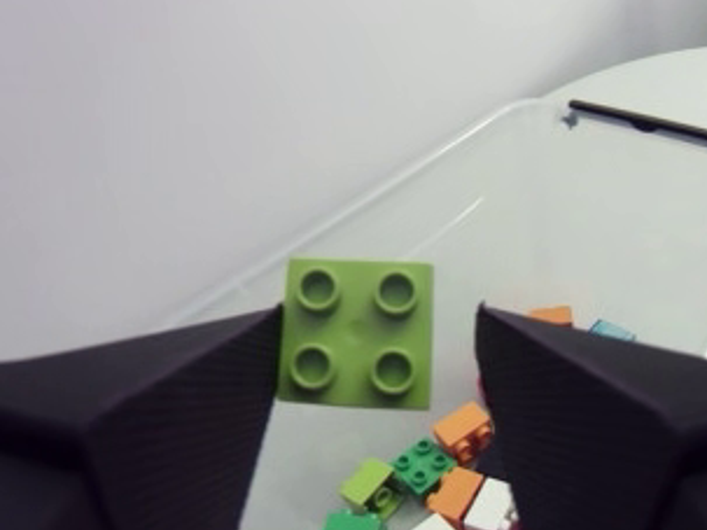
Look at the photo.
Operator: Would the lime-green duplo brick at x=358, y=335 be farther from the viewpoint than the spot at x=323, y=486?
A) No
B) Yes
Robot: A) No
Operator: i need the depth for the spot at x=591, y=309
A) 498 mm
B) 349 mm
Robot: B) 349 mm
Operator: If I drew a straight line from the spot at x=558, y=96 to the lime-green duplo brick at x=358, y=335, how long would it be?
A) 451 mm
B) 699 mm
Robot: B) 699 mm
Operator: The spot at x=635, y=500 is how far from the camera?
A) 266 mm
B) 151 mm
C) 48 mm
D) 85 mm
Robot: C) 48 mm
